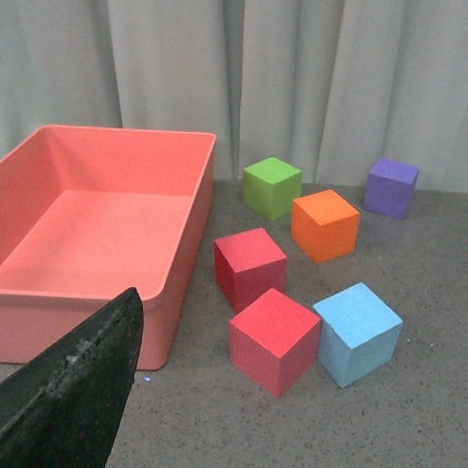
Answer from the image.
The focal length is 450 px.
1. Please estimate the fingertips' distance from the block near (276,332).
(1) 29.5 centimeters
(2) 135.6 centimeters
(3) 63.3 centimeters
(1)
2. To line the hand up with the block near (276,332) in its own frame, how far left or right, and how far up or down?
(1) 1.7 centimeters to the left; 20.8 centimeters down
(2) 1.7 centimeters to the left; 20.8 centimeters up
(1)
